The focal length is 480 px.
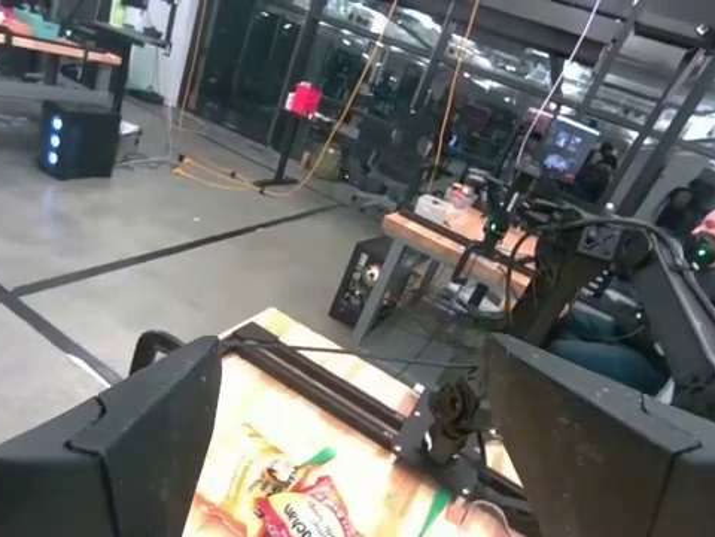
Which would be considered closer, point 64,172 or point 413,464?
point 413,464

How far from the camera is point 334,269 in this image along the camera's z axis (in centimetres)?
361.0

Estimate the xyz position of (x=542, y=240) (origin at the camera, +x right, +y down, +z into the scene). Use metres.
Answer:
(0.223, -0.033, 0.603)

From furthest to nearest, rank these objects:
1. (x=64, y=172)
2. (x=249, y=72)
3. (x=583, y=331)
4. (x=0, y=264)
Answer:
(x=249, y=72), (x=64, y=172), (x=0, y=264), (x=583, y=331)

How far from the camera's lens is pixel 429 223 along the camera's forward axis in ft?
6.968

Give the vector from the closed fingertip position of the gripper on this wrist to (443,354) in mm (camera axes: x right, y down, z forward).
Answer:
(467, 454, 2606)

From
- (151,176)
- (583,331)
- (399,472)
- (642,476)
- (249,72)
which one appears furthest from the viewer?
(249,72)

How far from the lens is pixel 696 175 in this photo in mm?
3830

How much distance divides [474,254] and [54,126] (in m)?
2.983

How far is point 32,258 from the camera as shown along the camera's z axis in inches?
91.95

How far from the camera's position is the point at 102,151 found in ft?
11.364

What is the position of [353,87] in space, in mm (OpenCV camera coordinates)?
(-46, -1800, 4820)

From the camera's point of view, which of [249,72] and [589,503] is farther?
[249,72]

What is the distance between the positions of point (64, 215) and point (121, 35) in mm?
1563

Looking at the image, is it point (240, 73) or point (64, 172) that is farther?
point (240, 73)

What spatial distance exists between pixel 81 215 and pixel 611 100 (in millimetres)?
3885

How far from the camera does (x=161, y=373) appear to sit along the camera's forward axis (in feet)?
0.260

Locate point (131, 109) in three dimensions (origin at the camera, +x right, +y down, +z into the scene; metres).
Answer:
(-2.562, -1.803, 5.265)

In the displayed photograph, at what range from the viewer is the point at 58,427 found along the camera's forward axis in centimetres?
6.0

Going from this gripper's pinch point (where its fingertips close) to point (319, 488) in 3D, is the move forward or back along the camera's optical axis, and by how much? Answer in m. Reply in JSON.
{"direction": "forward", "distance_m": 0.451}

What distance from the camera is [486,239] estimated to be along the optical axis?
6.524 ft

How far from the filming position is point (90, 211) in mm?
3032

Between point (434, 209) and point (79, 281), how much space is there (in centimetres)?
177.8

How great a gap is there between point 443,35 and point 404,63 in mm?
416

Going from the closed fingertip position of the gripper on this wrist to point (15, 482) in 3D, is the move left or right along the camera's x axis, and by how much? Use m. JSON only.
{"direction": "left", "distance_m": 0.031}

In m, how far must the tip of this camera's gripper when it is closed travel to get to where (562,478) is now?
0.046

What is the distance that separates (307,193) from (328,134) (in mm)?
671
